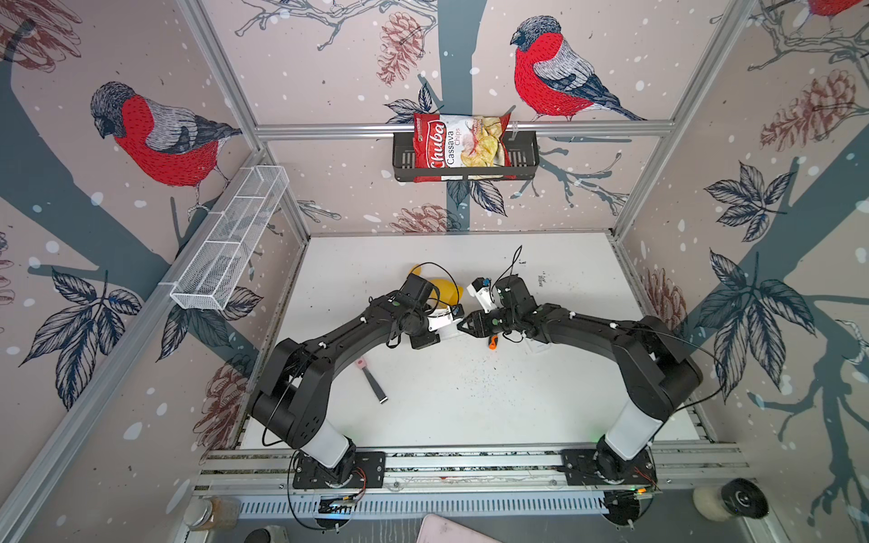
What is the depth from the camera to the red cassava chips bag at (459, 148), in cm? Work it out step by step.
Physical size ≈ 24.8 cm
Edge pixels: (413, 148), (505, 148)
Size in pixels = 505 − 413 = 92 px
Focal length ≈ 330 px
Depth = focal length × physical size / size in pixels = 330 × 24.8 / 92 = 89.0 cm
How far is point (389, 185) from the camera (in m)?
1.132
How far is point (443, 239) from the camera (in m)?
1.263
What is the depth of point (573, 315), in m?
0.622
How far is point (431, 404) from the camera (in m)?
0.841
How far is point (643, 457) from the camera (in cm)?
75.5
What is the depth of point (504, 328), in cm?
78.6
